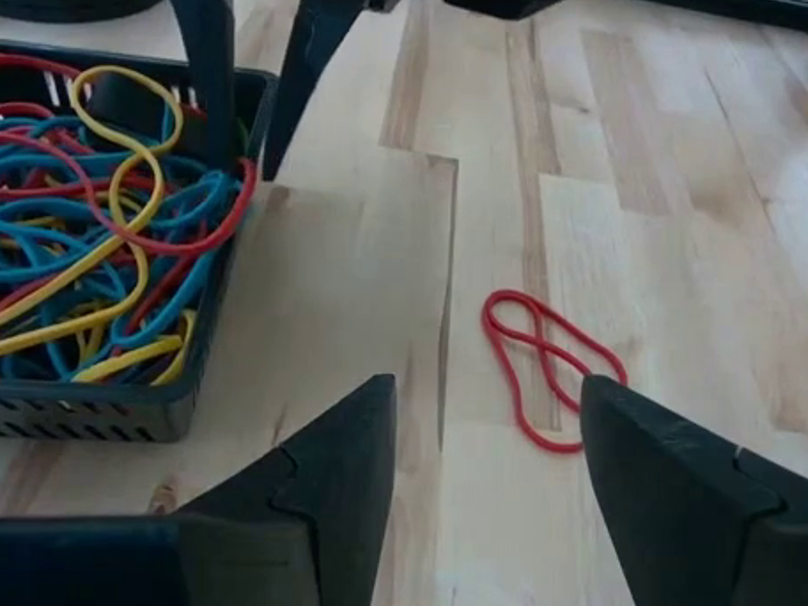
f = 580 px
- Can you tell me how I should move the hand, sideways, vertically and forward or back, to get to the bin at [46, 241], in millimetres?
- left 124 millimetres; up 15 millimetres; forward 63 millimetres
